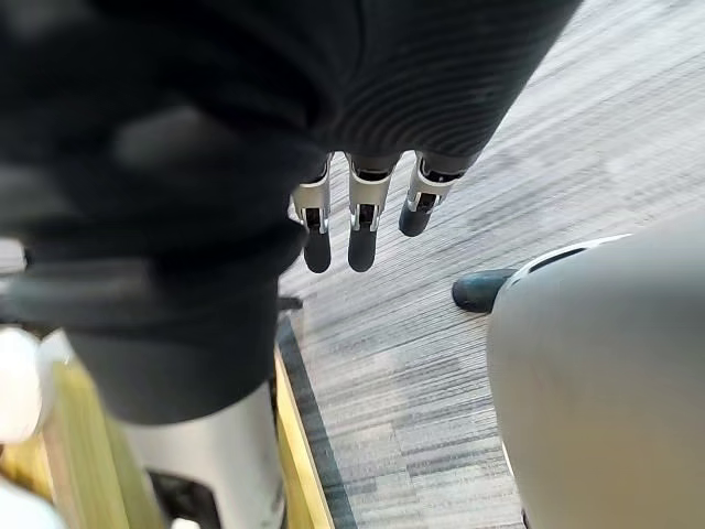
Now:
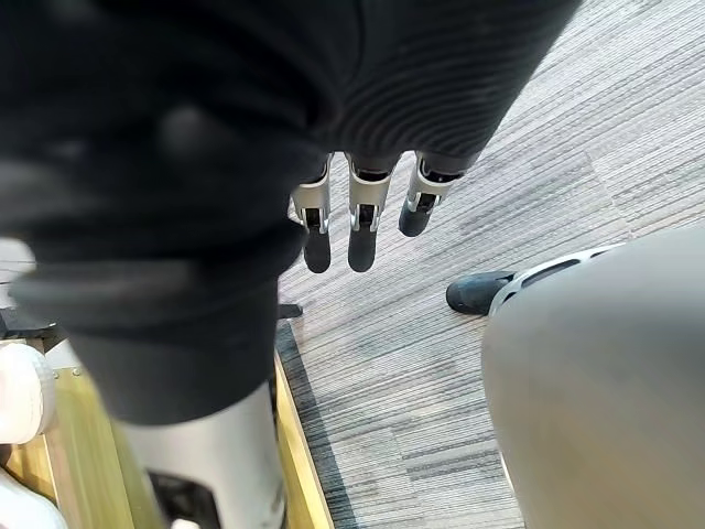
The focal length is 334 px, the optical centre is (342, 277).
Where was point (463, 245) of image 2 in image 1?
[470, 241]
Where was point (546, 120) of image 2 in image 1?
[564, 118]
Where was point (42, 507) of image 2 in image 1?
[40, 508]
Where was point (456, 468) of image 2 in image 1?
[456, 465]
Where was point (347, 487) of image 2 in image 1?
[345, 483]
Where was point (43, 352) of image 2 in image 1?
[39, 341]
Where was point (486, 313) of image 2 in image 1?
[491, 310]
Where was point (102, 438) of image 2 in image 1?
[100, 434]
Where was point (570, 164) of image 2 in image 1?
[583, 163]
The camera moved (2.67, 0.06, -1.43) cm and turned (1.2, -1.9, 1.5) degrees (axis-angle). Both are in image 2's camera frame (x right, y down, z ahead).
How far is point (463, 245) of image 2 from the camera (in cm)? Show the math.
In image 1: (470, 241)
Lens distortion: small
Corrected for the turn = (470, 241) rotated by (-1.2, 1.9, -1.5) degrees = (482, 244)
Disparity in x = 482 - 463 = 19 px
Pixels from centre = 482 - 342 = 140 px
Depth = (focal length · move right - pixels from centre · move ahead) / disparity = (334 · 2.67 - 140 · (-1.43)) / 19 = (891.78 - (-200.2)) / 19 = 1091.98 / 19 = 57.5 cm
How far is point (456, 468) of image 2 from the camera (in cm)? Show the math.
In image 1: (456, 465)
Lens distortion: small
Corrected for the turn = (456, 465) rotated by (-1.2, 1.9, -1.5) degrees = (475, 473)
Disparity in x = 475 - 456 = 19 px
Pixels from centre = 475 - 342 = 133 px
Depth = (focal length · move right - pixels from centre · move ahead) / disparity = (334 · 2.67 - 133 · (-1.43)) / 19 = (891.78 - (-190.19)) / 19 = 1081.97 / 19 = 56.9 cm
